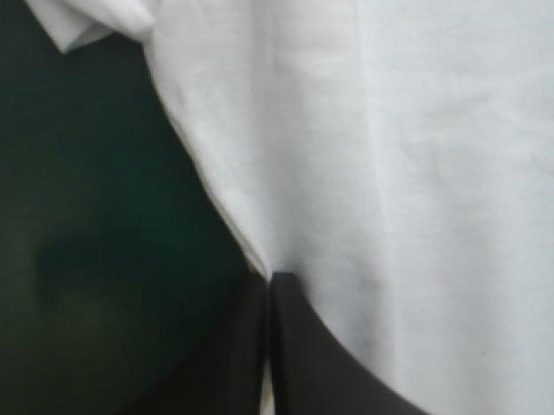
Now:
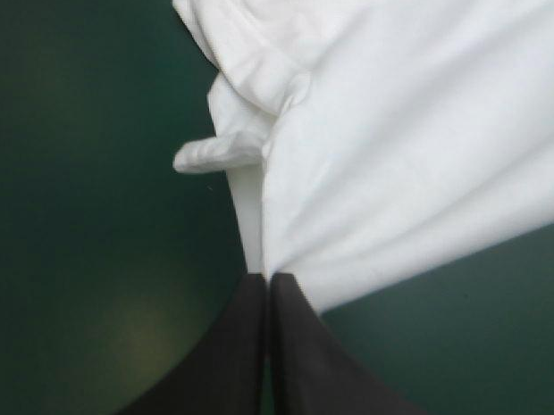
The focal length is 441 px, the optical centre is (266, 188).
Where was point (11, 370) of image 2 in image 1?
out of view
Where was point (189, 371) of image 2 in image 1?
on the gripper
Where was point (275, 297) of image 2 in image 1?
on the gripper
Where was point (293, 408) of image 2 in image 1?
on the gripper
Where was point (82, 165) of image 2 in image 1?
out of view
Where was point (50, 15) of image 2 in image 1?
out of view
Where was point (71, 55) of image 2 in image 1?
out of view
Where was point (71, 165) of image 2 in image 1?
out of view
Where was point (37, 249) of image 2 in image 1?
out of view
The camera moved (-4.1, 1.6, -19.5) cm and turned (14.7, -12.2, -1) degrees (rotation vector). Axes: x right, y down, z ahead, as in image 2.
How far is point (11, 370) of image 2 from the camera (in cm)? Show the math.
In image 1: out of view, so can't triangulate
Depth by eye ≈ 32.0 cm
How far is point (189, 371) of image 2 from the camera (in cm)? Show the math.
In image 1: it moves with the camera, so can't triangulate
Depth by eye ≈ 7.2 cm
